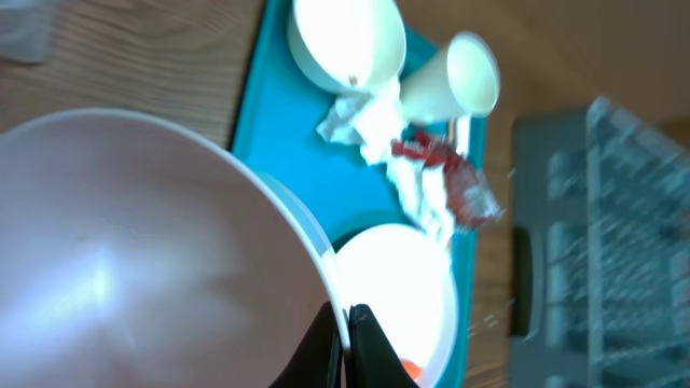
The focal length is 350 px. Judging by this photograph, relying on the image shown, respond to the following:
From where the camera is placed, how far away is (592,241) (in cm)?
42.3

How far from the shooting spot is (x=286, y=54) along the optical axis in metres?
0.327

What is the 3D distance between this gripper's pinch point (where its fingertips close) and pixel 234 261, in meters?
0.048

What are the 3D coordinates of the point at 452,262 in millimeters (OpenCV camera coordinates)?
(129, 82, 423)

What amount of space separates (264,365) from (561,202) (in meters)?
0.460

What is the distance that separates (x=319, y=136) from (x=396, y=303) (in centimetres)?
19.2

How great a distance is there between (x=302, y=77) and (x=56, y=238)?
26.3 centimetres

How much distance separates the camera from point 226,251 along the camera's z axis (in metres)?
0.122

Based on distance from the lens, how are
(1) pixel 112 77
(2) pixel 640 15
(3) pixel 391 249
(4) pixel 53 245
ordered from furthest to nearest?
(2) pixel 640 15 → (3) pixel 391 249 → (1) pixel 112 77 → (4) pixel 53 245

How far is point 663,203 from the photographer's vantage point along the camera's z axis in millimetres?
692

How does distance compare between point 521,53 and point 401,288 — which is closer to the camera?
point 401,288

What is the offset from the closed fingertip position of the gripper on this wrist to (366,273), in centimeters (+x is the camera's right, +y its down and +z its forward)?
(2.1, 4.5, 25.8)

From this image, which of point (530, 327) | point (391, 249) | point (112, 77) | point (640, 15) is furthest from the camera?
point (640, 15)

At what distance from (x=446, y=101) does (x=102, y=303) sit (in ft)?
1.027

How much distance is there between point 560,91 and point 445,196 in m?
0.403

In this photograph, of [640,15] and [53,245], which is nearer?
[53,245]

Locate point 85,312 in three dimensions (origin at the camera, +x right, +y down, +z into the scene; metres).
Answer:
(-0.089, 0.040, 0.119)

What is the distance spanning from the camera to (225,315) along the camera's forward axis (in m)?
0.126

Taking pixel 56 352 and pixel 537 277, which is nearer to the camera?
pixel 56 352

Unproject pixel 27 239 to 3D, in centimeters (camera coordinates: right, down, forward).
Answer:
(-9.5, 1.3, 10.3)

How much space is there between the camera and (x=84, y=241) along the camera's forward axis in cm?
11.6

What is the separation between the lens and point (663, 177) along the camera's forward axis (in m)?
0.699

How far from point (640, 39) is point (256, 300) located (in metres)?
0.780

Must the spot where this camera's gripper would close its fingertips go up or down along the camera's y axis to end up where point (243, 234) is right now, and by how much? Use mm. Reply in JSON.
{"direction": "up", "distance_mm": 20}

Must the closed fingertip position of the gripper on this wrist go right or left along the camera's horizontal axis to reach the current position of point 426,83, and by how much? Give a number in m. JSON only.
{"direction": "right", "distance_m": 0.080}

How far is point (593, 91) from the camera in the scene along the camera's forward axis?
0.700 m

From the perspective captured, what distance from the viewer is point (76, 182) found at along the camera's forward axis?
104 millimetres
